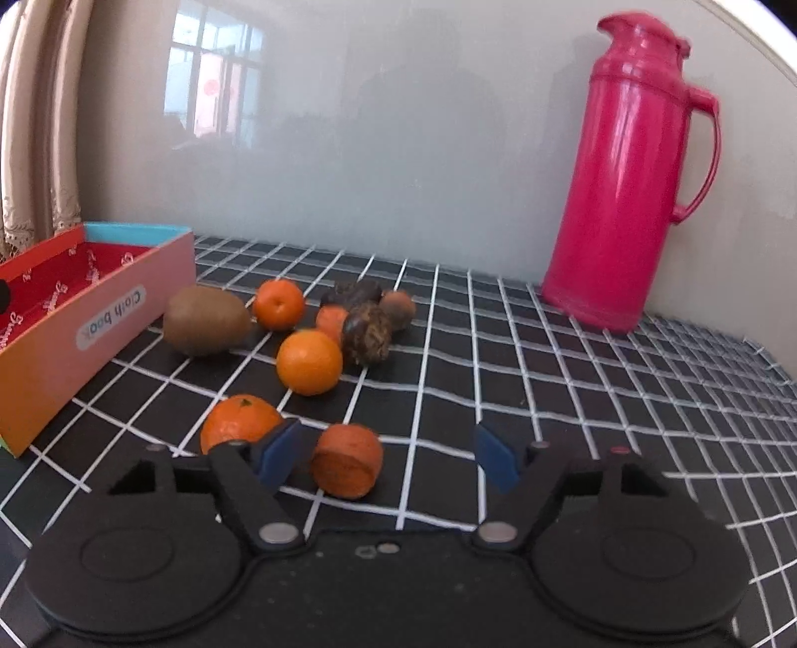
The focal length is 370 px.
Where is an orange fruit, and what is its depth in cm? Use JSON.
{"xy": [308, 358], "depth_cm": 20.1}
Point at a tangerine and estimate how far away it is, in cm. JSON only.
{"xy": [278, 307], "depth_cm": 25.4}
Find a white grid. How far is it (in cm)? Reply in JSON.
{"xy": [502, 309], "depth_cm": 36.3}
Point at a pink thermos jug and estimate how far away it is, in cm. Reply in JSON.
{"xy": [621, 210], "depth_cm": 31.1}
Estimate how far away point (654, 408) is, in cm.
24.3
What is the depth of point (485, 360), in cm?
27.5
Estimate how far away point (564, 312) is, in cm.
37.9
